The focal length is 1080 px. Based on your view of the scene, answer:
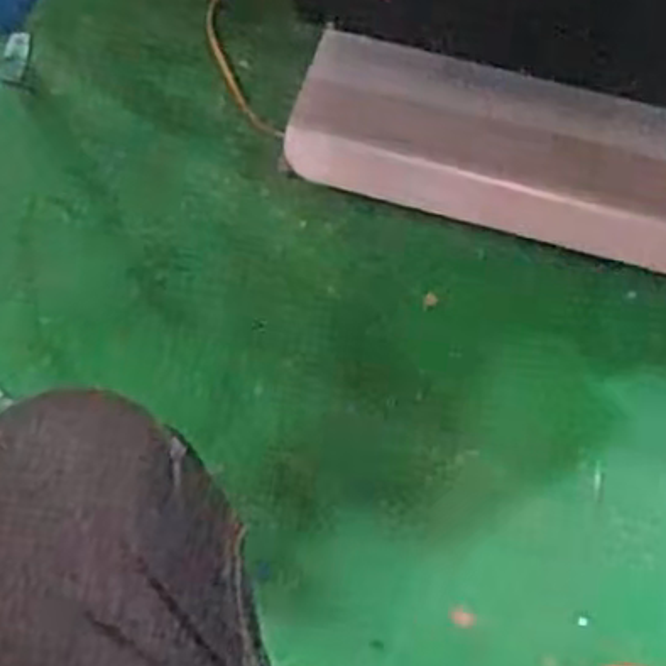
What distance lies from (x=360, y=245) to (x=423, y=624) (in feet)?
1.476

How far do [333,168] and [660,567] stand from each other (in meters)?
0.605

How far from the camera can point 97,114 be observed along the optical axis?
1437mm

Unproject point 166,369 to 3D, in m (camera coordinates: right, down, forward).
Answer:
(-0.185, 0.039, 1.282)

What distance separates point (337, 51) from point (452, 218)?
9.70 inches

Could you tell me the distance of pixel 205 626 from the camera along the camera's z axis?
0.555 m

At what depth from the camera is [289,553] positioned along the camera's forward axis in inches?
46.54

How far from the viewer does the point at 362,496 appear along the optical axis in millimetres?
1221

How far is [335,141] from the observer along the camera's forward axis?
1308 millimetres

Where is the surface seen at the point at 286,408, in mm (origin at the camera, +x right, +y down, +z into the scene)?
(-49, 83, 1255)

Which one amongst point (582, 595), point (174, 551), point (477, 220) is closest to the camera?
point (174, 551)

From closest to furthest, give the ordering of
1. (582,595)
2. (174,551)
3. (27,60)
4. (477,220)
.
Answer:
(174,551) < (582,595) < (477,220) < (27,60)

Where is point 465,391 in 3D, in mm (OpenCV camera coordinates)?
(158, 68, 1275)

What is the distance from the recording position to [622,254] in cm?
128.6

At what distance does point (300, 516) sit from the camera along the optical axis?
119.3 cm

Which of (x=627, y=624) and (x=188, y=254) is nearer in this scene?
(x=627, y=624)

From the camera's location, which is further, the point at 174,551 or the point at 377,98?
the point at 377,98

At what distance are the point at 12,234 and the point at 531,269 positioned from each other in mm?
620

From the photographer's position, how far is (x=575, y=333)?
50.15 inches

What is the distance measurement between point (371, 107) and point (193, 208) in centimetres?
25.4

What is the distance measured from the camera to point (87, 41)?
1.473 m

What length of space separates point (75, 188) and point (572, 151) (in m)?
0.613
